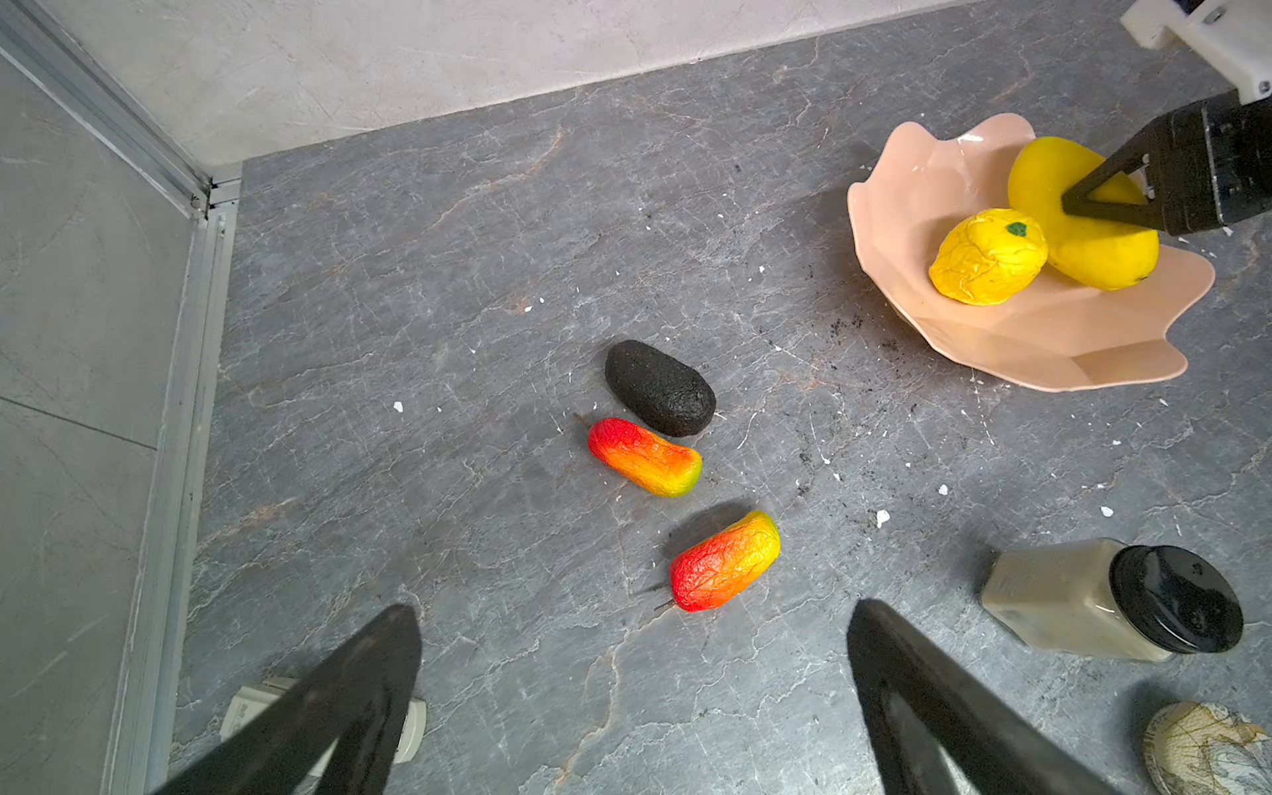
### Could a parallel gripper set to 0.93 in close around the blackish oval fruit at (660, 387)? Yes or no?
no

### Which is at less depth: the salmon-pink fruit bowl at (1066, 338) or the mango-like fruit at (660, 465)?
mango-like fruit

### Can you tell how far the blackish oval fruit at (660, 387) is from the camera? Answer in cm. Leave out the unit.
32.0

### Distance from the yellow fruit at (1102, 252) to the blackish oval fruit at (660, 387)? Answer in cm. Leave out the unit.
33.3

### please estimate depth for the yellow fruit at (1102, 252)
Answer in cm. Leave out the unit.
32.2

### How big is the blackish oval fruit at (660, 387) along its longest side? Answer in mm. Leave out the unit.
88

